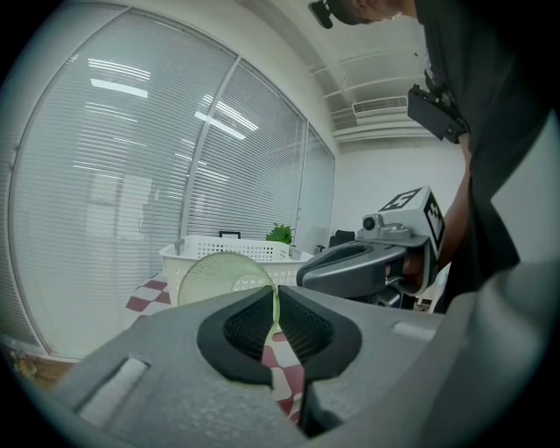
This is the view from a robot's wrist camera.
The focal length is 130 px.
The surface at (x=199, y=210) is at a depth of 0.72 meters.
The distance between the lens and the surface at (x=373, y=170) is 2.06 meters.
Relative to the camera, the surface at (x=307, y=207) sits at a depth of 1.64 meters.
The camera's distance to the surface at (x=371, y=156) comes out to 2.09 meters.
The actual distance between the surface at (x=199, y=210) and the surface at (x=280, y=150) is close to 0.93 meters.
